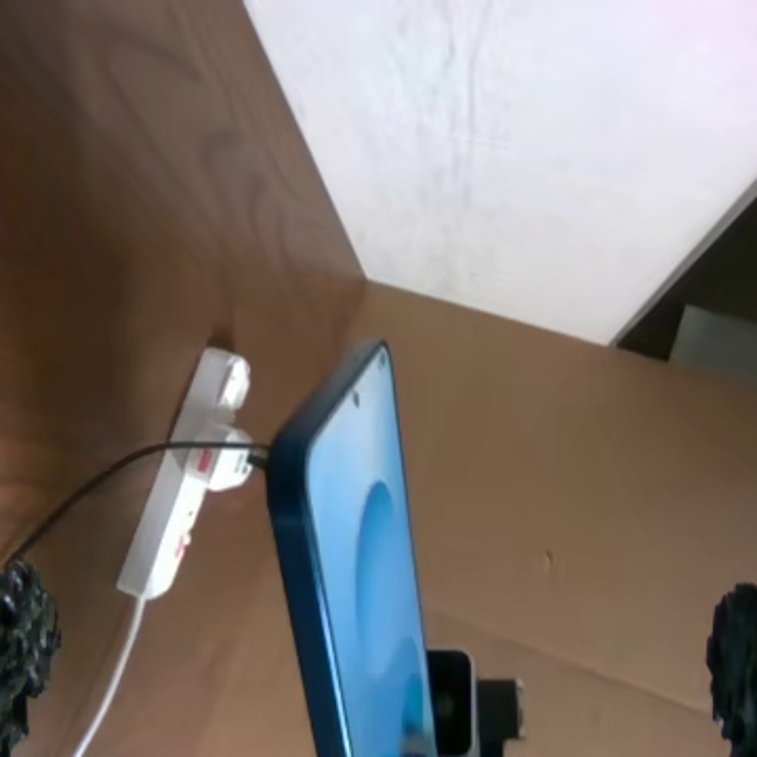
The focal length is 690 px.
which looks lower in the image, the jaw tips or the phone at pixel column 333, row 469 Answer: the jaw tips
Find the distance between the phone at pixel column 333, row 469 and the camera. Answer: 5.3 in
